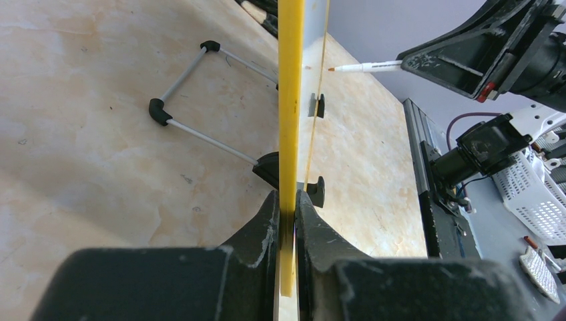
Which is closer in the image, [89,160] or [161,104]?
[89,160]

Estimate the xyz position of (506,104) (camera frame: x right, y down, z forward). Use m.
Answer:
(0.595, -0.152, 0.777)

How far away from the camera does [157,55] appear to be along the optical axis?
28.3 cm

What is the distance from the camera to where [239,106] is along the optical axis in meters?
0.319

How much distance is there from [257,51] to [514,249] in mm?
692

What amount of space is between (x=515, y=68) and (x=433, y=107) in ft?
1.963

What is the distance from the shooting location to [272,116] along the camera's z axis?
34.8 cm

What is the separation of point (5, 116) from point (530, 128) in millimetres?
650

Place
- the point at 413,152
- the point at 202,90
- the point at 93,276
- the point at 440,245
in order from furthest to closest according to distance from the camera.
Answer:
the point at 413,152, the point at 440,245, the point at 202,90, the point at 93,276

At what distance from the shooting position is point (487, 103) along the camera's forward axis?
2.578ft

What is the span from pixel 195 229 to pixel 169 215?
0.067ft

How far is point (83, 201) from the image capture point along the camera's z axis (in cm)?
17.2

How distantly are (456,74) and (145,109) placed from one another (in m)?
0.299

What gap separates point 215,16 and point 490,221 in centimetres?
69.4

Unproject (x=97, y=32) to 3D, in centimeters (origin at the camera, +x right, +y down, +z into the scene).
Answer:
(-16.9, -11.3, 25.3)

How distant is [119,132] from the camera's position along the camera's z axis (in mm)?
212

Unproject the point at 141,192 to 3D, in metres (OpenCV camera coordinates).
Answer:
(-0.101, 0.022, 0.198)

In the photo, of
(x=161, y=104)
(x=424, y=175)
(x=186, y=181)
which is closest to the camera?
(x=186, y=181)

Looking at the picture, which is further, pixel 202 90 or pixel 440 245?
pixel 440 245

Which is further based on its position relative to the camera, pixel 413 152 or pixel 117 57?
pixel 413 152

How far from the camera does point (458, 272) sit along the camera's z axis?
0.036 metres

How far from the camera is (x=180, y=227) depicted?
7.90 inches

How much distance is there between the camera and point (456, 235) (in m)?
0.471
